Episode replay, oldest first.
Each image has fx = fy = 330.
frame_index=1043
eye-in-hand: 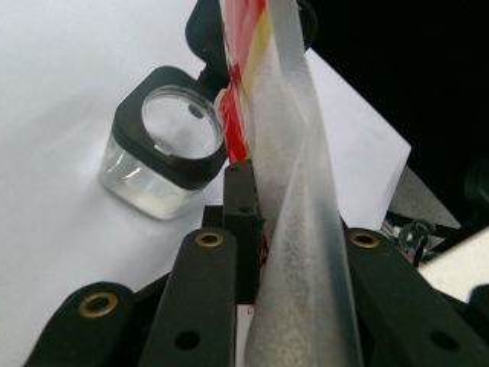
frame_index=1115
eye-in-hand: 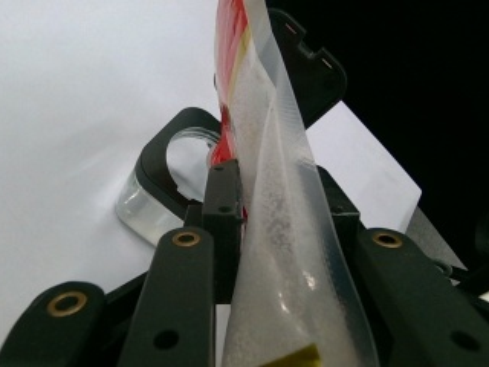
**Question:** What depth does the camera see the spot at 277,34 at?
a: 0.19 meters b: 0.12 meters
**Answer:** a

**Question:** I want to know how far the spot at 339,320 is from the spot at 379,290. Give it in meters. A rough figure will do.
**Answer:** 0.01 meters.

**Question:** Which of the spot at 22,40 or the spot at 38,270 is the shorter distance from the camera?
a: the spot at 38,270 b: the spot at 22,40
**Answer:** a

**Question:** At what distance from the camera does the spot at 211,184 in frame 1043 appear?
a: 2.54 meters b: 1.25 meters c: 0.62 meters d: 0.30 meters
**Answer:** d

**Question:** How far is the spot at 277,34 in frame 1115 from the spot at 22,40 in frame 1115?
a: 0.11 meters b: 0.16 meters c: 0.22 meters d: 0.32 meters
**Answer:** c

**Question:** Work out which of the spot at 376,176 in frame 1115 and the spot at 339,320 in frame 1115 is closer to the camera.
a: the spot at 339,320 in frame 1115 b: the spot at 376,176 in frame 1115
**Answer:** a

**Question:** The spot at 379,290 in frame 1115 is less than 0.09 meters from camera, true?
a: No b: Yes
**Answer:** b

